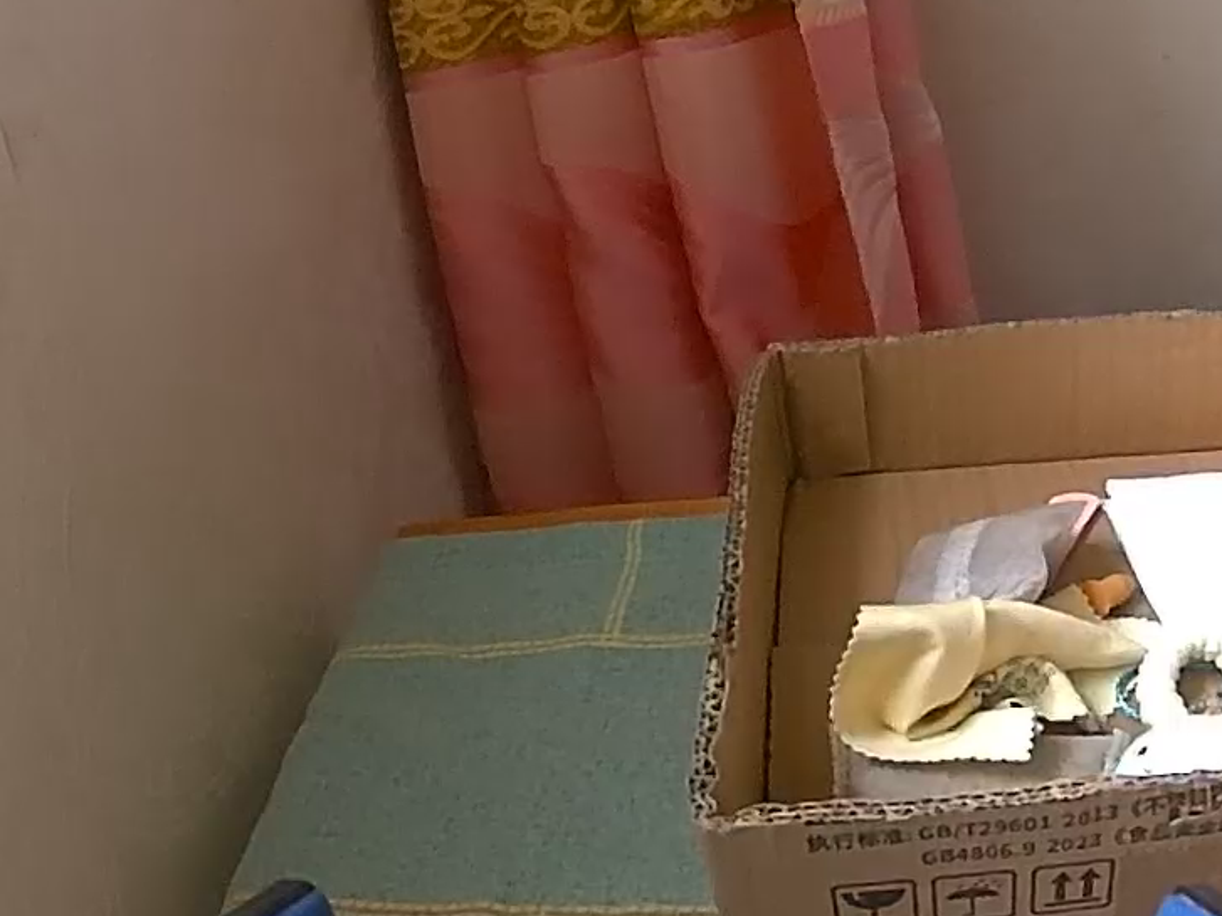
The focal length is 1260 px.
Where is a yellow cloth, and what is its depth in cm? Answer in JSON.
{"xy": [923, 678], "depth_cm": 34.3}
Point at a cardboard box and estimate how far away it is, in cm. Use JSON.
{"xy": [858, 444], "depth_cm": 49.4}
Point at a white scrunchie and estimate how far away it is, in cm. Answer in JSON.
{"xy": [1175, 740], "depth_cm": 34.2}
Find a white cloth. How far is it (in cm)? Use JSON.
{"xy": [1212, 542], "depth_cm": 42.5}
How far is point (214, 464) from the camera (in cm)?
44.6
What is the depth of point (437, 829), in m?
0.40
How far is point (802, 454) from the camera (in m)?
0.50
